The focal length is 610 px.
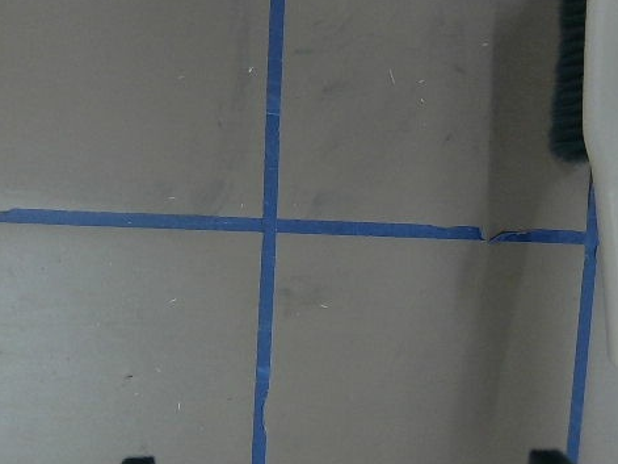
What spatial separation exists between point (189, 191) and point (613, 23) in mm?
292

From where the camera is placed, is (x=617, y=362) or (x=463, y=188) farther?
(x=463, y=188)

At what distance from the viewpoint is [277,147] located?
0.42 m

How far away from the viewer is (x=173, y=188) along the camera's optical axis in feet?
1.36

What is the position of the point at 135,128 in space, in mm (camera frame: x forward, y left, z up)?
(410, 117, 70)

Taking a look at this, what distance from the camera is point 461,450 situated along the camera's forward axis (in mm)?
453

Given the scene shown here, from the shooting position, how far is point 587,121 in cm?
39.3

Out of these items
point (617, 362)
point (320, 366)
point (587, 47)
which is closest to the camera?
point (617, 362)

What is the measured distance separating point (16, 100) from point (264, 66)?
0.17m

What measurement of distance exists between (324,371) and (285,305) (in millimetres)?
56

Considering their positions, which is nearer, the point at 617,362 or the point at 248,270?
the point at 617,362

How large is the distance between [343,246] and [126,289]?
0.504 ft

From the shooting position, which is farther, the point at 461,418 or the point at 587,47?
the point at 461,418

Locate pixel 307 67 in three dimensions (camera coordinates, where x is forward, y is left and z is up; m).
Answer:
(0.421, 0.001, 0.112)

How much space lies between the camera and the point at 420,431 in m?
0.45

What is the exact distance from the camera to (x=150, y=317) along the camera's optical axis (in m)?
0.42

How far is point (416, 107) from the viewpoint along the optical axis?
432 millimetres

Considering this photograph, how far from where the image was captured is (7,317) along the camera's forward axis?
40.7cm

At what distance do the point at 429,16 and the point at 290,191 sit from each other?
155 mm

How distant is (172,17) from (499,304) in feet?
1.00

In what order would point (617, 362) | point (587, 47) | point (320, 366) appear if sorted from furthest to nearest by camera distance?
1. point (320, 366)
2. point (587, 47)
3. point (617, 362)

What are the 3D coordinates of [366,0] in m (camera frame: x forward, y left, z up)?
(0.423, -0.039, 0.158)

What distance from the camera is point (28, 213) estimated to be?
0.41m
